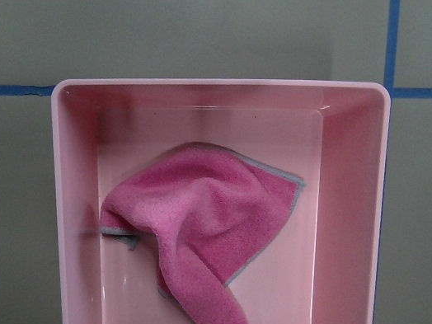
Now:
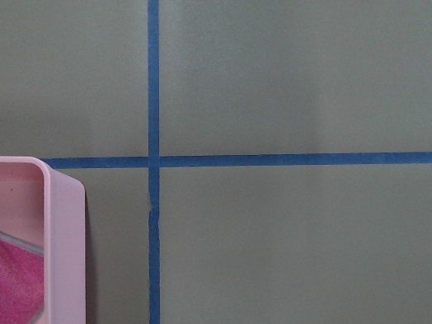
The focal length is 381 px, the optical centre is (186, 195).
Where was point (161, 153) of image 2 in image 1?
[395, 84]
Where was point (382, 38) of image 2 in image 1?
out of view
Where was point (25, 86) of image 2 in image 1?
[273, 14]
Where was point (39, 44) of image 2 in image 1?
out of view
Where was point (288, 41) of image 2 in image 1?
out of view
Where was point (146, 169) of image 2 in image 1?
hidden
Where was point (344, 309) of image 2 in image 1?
out of view
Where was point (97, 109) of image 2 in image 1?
[341, 40]
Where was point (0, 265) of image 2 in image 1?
[260, 186]
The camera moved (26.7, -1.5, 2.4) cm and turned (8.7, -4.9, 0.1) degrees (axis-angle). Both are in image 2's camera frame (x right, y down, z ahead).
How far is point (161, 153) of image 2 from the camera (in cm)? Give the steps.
Same point in image 1: (395, 84)
Lens distortion: small
Without the rotation = (395, 84) rotated by (-8.7, 4.9, -0.1) degrees = (432, 140)
Parallax in x = 432 - 161 = 271 px
Pixels from centre = 432 - 186 = 246 px
Depth = (focal length * move right - pixels from centre * move ahead) / parallax = (381 * 26.7 - 246 * 2.4) / 271 = (10172.7 - 590.4) / 271 = 9582.3 / 271 = 35.4 cm
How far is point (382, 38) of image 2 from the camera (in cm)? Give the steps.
Same point in image 1: out of view, so can't triangulate
Depth ~ 34.5 cm
